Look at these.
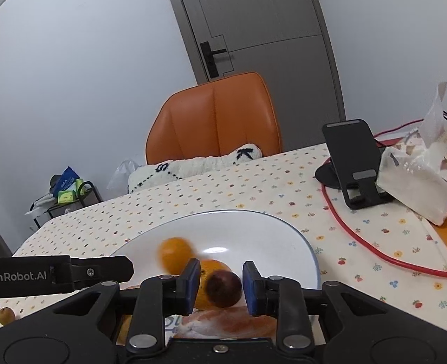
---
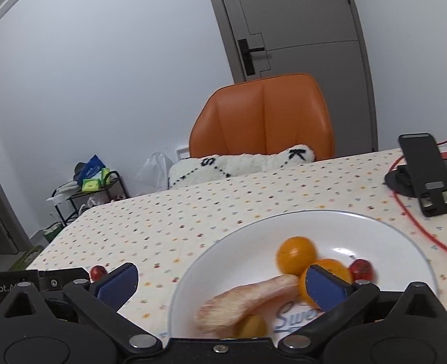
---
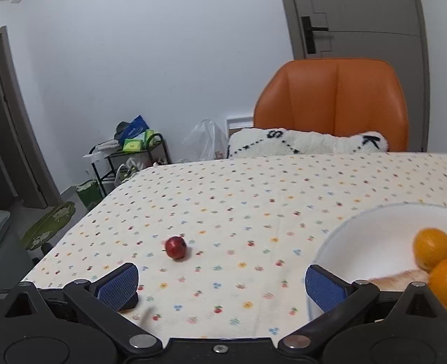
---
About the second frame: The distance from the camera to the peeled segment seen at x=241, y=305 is 17.5 cm.
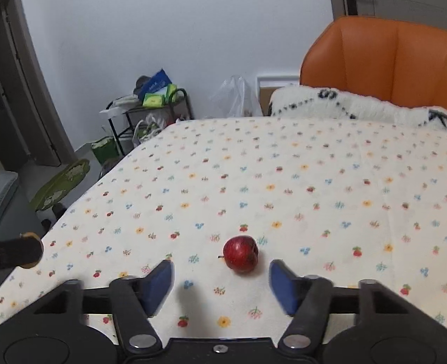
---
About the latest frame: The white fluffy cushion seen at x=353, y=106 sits 53.4 cm from the camera.
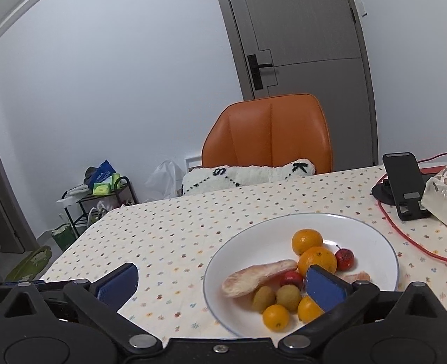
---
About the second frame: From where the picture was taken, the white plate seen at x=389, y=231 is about 19.5 cm away.
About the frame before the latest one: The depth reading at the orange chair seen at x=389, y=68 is 53.0 cm.
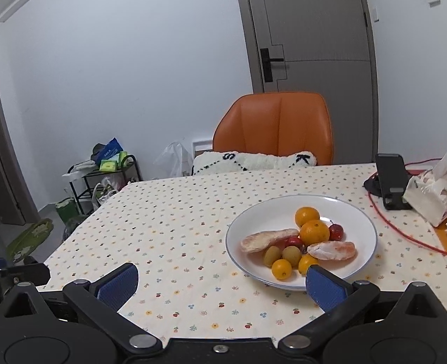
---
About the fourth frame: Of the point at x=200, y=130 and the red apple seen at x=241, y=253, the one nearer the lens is the red apple seen at x=241, y=253.
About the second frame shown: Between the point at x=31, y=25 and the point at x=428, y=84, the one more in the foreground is the point at x=428, y=84.
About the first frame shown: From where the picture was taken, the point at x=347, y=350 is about 4.6 cm away.
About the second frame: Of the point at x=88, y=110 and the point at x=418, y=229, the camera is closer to the point at x=418, y=229.
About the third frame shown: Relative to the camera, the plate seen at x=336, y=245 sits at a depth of 19.4 cm.
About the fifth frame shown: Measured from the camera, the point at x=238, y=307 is 24.3 cm away.
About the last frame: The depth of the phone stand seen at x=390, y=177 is 42.2 cm.
